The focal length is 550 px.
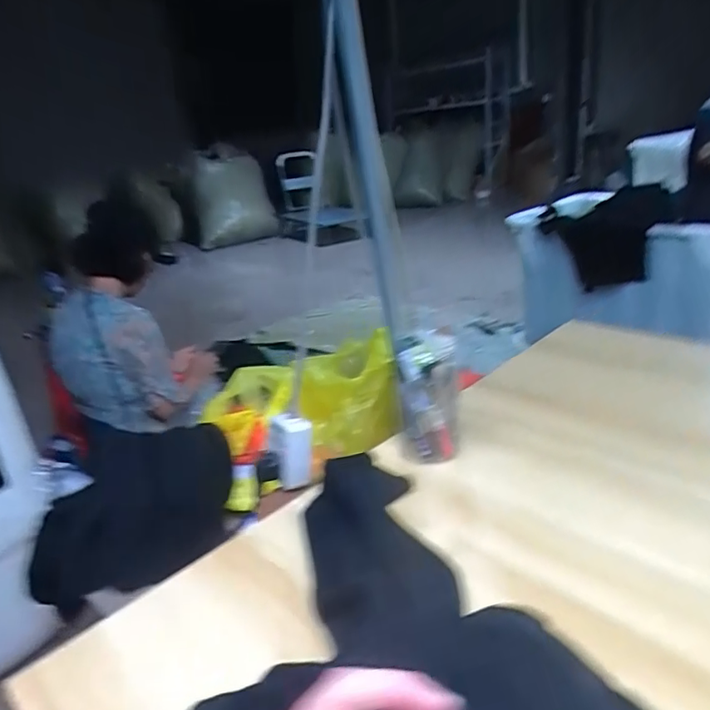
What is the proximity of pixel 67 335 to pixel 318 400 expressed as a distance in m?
0.98

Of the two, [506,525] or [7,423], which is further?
[7,423]

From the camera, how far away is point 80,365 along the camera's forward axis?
1.47 metres

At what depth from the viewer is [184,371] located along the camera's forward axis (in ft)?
6.03

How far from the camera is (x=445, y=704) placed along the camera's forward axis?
0.723 feet

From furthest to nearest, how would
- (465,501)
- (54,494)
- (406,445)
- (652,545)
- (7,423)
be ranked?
(7,423), (54,494), (406,445), (465,501), (652,545)

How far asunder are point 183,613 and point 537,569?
1.061 feet

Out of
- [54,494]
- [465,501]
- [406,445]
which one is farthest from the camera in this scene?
[54,494]

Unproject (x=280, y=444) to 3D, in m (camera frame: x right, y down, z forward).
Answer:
(-0.096, 0.115, 0.708)

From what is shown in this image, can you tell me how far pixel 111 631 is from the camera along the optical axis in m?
0.48

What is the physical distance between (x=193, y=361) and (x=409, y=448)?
126.7 centimetres

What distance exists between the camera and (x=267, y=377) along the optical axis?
106.2 cm

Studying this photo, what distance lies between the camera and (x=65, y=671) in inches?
17.91

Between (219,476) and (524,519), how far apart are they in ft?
1.80

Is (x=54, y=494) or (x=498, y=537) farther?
(x=54, y=494)

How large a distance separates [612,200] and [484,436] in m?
1.86

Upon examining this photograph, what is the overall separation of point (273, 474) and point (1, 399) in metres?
0.76

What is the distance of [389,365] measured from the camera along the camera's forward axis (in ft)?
2.55

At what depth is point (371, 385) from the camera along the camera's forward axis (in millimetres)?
789

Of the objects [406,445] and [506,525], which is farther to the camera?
[406,445]

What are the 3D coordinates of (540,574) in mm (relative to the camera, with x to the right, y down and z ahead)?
(167, 197, 494)

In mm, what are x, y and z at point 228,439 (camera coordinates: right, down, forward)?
(-217, 144, 940)

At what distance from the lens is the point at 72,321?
4.857 ft
